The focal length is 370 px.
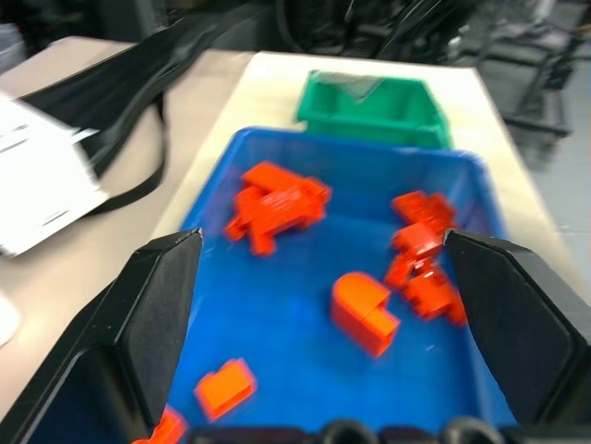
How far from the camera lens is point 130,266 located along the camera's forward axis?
0.242 feet

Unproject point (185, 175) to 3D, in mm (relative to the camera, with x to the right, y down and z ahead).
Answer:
(-118, -52, 394)

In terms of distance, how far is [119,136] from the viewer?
0.413m

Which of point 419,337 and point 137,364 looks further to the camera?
point 419,337

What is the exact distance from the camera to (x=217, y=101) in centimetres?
52.2

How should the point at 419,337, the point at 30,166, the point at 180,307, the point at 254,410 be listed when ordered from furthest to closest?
the point at 30,166
the point at 419,337
the point at 254,410
the point at 180,307

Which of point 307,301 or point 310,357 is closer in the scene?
point 310,357

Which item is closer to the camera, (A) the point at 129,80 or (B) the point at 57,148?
(B) the point at 57,148

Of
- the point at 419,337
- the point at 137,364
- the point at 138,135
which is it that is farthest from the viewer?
the point at 138,135

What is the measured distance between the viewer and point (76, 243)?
326mm

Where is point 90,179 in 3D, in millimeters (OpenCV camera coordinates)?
(-184, -39, 329)

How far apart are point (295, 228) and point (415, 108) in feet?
0.779

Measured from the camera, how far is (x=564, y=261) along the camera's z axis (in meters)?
0.313

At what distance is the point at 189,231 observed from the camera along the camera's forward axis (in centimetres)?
9.6

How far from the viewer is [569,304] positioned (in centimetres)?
6.3

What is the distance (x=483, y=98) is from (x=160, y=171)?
482 millimetres

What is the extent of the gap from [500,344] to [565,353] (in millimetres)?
17

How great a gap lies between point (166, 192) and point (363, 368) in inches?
10.00

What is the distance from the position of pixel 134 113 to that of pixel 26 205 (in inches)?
7.99

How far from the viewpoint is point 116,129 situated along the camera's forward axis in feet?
1.340

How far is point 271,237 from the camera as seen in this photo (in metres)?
0.322

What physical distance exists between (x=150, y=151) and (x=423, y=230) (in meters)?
0.314

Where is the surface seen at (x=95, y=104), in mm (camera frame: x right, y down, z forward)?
(-243, -146, 443)
